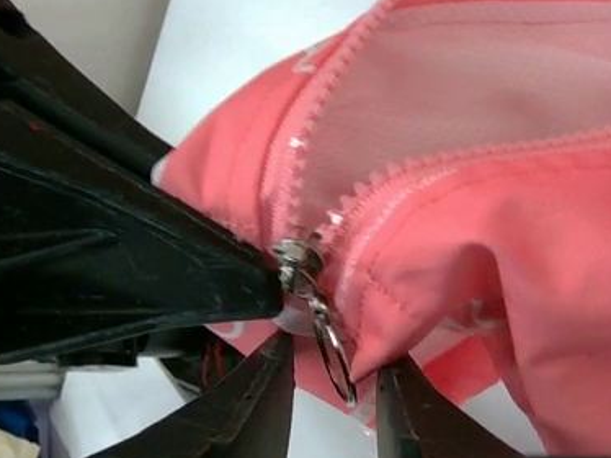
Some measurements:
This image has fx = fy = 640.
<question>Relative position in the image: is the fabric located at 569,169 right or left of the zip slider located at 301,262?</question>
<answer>Right.</answer>
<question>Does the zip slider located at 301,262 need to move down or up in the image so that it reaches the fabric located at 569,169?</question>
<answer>Up.</answer>
